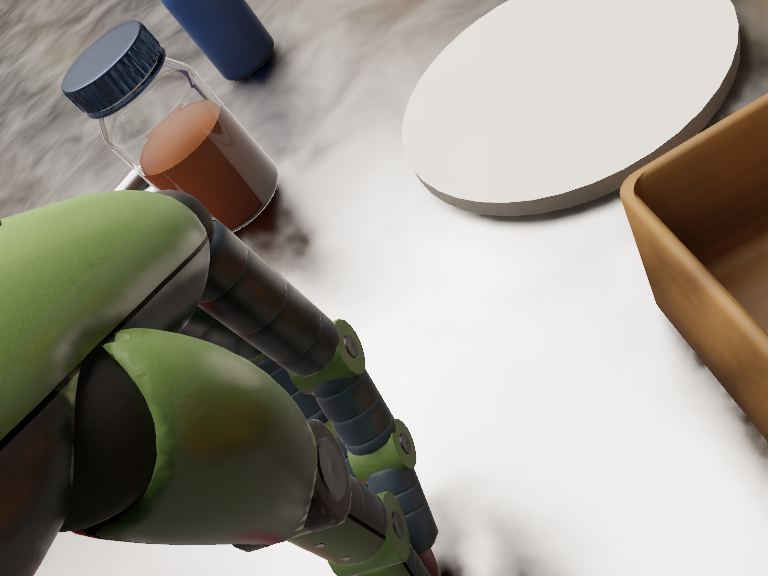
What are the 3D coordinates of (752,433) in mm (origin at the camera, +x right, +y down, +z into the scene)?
(106, 42, 184)

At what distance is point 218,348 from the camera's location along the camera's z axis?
9.5 cm

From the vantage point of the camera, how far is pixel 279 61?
472 millimetres

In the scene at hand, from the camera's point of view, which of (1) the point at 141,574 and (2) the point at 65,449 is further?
(1) the point at 141,574

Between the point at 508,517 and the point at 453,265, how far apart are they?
110mm

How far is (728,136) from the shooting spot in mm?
177

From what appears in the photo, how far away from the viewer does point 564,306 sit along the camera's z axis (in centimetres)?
23.8

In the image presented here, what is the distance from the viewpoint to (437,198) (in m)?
0.30

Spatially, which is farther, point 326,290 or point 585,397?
point 326,290

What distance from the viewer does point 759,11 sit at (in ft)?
0.90

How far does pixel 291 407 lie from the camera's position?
10.6cm

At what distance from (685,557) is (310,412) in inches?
4.38

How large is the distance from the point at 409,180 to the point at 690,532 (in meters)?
0.20

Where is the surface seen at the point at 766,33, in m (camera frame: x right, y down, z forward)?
(0.157, -0.105, 0.265)

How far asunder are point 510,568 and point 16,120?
0.73 meters

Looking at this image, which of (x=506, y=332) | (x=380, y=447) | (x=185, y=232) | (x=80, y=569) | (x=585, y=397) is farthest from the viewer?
(x=80, y=569)

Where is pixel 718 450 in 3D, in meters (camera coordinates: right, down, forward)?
(0.097, 0.047, 0.186)

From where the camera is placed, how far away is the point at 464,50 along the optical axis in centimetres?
34.7

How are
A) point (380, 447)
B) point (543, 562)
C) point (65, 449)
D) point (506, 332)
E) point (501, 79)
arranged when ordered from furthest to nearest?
point (501, 79)
point (506, 332)
point (543, 562)
point (380, 447)
point (65, 449)

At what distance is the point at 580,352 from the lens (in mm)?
225

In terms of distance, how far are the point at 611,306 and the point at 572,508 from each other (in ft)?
0.24

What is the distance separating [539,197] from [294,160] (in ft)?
0.57
